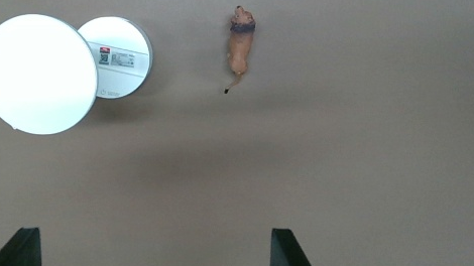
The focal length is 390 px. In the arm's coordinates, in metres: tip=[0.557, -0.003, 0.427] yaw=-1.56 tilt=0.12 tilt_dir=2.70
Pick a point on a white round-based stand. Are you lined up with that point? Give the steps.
White round-based stand: pixel (117, 56)
Spot straight below the gripper: (190, 73)
Offset right in the picture ≈ -0.105 m
Offset up in the picture ≈ 0.030 m
Picture right, in the arm's axes = (cos(yaw), sin(yaw)) = (cos(-1.56), sin(-1.56)) = (0.011, -1.000)
Picture up, in the arm's axes = (-sin(yaw), cos(yaw)) = (1.000, 0.011)
Move = offset right × picture right + offset up × picture up = -0.105 × (0.011, -1.000) + 0.030 × (1.000, 0.011) = (0.029, 0.105) m
Target = tip + move = (0.557, -0.003) + (0.029, 0.105) = (0.586, 0.102) m
Length of the move = √(0.029² + 0.105²) = 0.109 m
Lined up (within 0.02 m)? 0.109 ≥ 0.02, so no
